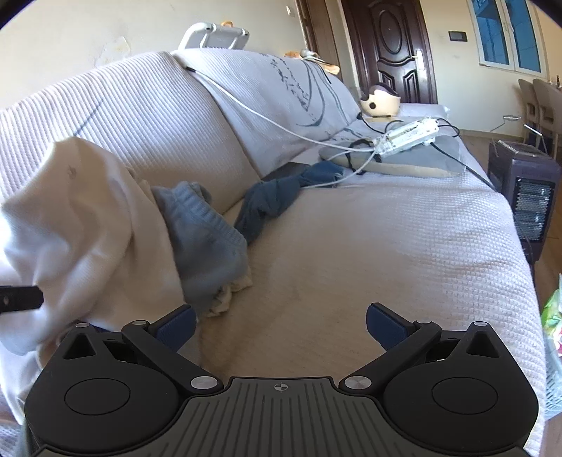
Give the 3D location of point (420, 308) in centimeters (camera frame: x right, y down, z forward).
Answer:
(15.9, 7.6, 26.9)

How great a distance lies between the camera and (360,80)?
2889 mm

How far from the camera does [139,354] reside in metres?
0.07

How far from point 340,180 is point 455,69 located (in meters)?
3.18

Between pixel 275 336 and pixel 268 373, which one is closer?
pixel 268 373

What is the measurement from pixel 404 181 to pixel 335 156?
0.19 meters

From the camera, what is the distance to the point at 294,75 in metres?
1.01

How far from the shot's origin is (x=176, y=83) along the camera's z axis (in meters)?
0.53

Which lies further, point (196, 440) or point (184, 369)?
point (184, 369)

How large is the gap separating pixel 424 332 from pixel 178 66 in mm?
791

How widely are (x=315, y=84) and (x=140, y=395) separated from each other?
4.617ft

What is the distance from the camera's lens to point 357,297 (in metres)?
0.32

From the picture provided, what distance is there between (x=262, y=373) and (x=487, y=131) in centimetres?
362.2

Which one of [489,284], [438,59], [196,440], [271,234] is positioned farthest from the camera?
[438,59]

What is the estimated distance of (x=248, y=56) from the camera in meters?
0.80

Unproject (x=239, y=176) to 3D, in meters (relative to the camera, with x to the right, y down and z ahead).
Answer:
(-0.105, -0.159, 0.610)

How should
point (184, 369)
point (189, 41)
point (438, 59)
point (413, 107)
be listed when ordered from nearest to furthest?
point (184, 369) < point (189, 41) < point (413, 107) < point (438, 59)

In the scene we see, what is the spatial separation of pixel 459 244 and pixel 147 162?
0.55 metres

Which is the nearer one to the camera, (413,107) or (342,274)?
(342,274)

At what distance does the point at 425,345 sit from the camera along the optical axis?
2.73 inches

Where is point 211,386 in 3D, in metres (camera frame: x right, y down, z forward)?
(-0.017, 0.034, 0.055)

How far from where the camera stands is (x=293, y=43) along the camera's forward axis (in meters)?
1.50

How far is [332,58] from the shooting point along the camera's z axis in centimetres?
226.8
